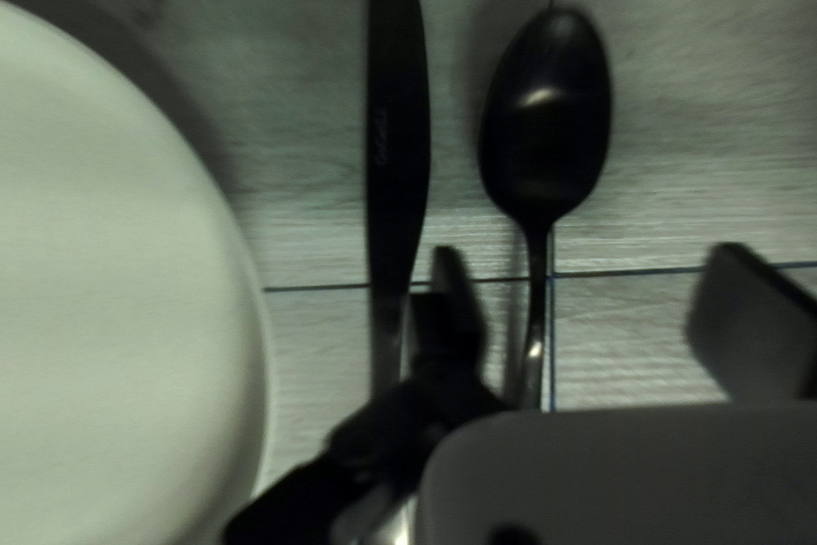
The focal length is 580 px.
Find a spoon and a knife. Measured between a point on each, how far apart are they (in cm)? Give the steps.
Spoon: pixel (545, 111), depth ≈ 17.4 cm
Knife: pixel (397, 134), depth ≈ 19.3 cm
Difference across the image ≈ 4.3 cm
Depth difference = 19.3 − 17.4 = 1.9 cm
Straight-line distance = √(difference across the image² + depth difference²) = √(4.3² + 1.9²) = 4.7 cm
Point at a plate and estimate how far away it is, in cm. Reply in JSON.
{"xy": [58, 316], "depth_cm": 21.5}
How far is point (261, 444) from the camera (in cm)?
19.5
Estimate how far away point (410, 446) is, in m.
0.106
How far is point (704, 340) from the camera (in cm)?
15.5
